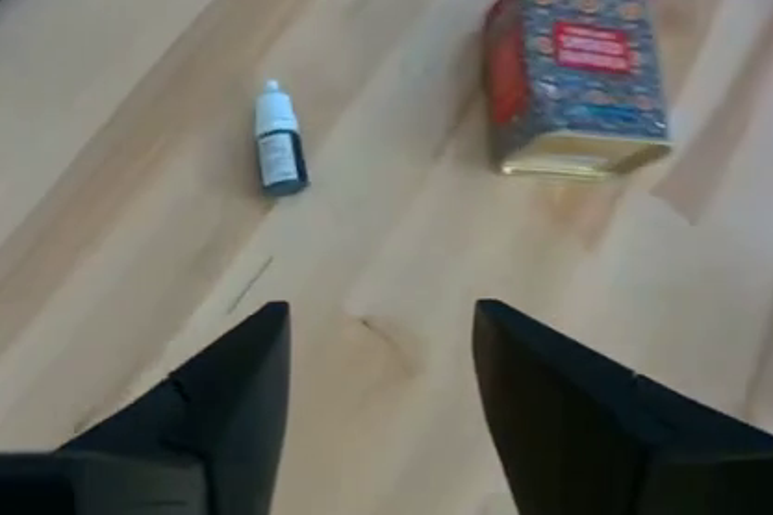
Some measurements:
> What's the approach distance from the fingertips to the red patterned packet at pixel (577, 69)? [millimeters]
165 mm
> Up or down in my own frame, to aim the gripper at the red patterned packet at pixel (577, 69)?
Up
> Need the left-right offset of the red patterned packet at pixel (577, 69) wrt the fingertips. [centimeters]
Right 9.0 cm
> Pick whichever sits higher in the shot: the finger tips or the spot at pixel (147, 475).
The finger tips
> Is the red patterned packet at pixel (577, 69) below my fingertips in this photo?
No
